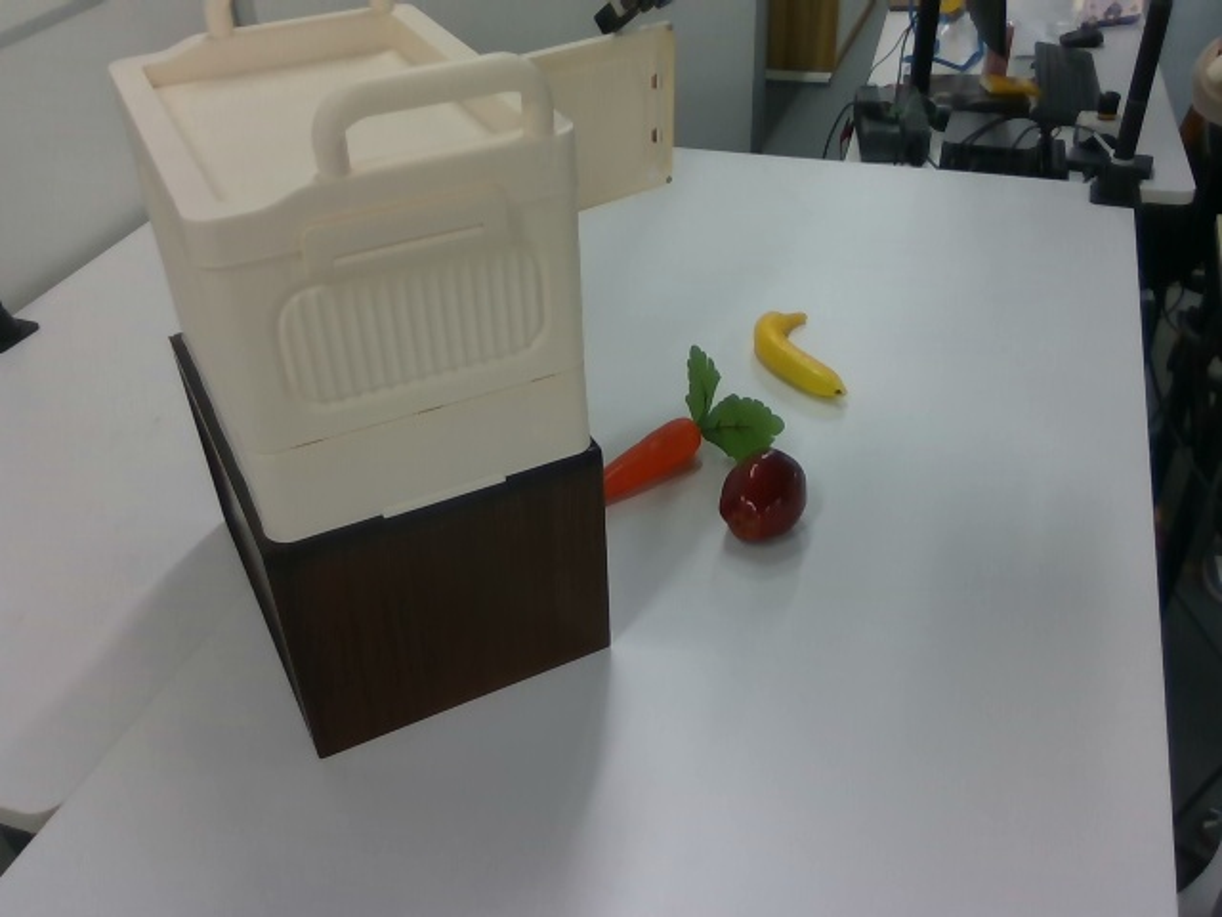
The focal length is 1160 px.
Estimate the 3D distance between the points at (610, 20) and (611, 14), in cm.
0.5
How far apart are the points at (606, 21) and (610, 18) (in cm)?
0.5
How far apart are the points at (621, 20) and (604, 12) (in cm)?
1.7
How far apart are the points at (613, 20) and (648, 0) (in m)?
0.04
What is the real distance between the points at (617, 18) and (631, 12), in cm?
1.4
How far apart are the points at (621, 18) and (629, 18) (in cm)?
0.9
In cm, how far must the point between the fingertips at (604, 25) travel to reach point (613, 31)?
1.2
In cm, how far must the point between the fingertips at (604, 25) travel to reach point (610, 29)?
1.3
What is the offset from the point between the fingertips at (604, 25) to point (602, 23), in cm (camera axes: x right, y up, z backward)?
-0.2, -0.3, 1.3
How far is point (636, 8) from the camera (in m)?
1.05
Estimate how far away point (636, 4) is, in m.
1.04
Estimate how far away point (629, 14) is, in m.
1.06
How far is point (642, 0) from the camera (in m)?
1.04
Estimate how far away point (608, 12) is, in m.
1.06
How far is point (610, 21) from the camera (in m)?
1.07
